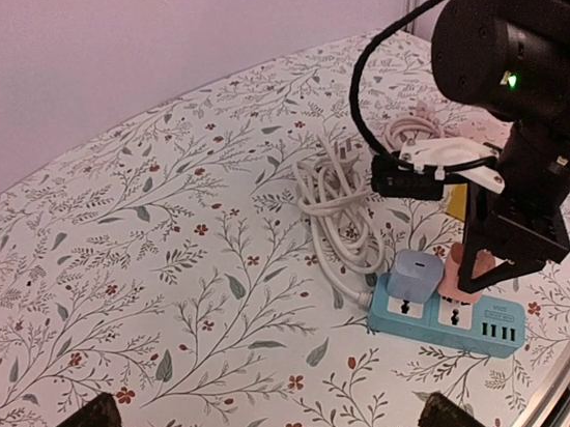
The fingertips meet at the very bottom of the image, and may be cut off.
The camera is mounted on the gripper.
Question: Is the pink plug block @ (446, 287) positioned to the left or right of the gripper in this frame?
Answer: Right

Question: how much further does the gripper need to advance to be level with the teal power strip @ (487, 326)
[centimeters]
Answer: Roughly 15.7 cm

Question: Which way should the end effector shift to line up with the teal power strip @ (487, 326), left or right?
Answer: Right

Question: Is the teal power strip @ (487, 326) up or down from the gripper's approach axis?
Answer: Down

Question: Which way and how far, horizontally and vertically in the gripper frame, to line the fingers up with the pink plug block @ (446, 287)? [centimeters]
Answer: 15.2 cm to the right and 6.9 cm down

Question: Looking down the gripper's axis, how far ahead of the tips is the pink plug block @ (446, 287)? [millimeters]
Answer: Roughly 174 mm

